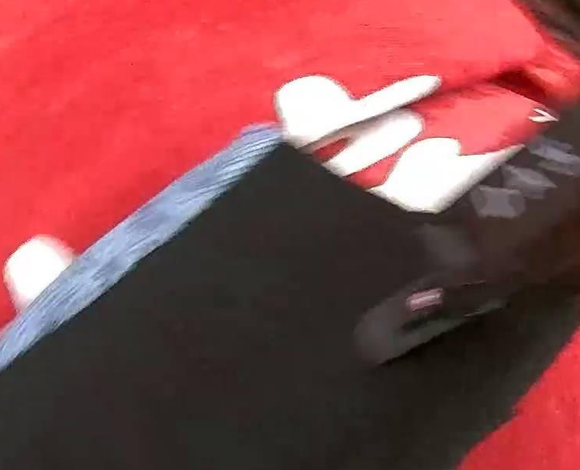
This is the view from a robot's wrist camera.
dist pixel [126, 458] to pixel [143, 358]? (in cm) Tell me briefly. About 4.6 cm.
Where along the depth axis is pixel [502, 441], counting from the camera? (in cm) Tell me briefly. Roughly 21.9 cm from the viewpoint.
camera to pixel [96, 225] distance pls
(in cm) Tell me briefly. The depth is 29.1 cm.
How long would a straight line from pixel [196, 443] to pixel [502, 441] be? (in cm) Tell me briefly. It comes to 16.2 cm.
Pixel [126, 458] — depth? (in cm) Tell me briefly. Somewhere near 16.8 cm.
